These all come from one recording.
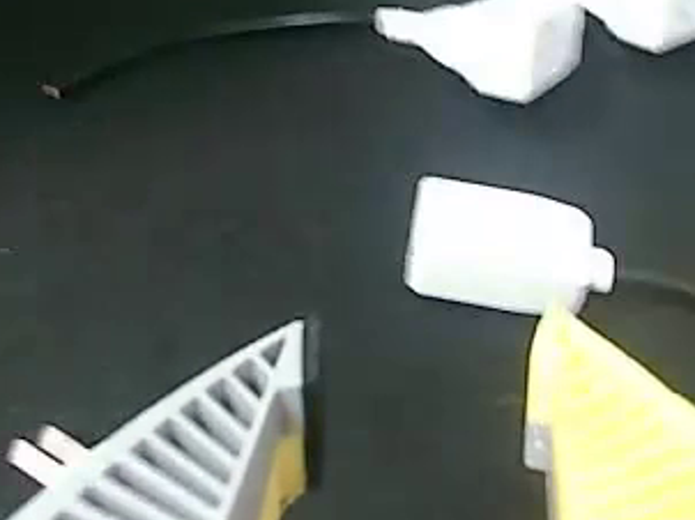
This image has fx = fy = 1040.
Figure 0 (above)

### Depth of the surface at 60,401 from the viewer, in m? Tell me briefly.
The surface at 60,401 sits about 0.283 meters away.

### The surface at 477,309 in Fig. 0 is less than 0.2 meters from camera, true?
no

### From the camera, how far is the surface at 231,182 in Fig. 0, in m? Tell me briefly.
Approximately 0.330 meters.

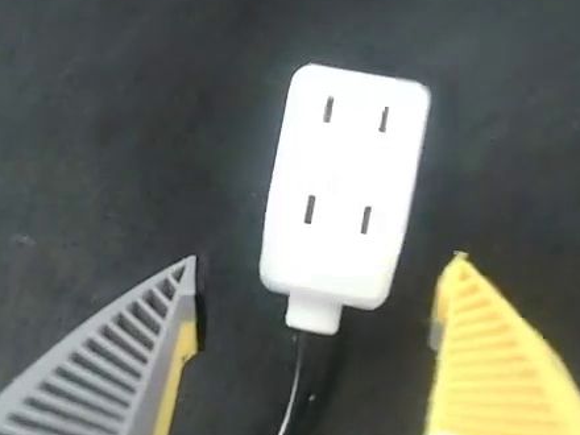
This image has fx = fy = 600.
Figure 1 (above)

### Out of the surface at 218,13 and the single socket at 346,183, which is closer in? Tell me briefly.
The single socket at 346,183.

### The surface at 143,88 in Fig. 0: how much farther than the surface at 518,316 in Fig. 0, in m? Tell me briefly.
0.058 meters behind.

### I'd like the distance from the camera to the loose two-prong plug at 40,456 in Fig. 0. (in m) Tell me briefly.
Roughly 0.274 meters.

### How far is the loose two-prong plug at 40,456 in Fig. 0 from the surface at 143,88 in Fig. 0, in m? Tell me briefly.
I get 0.136 meters.

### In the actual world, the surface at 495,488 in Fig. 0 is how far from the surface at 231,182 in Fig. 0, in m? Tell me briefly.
Just about 0.126 meters.

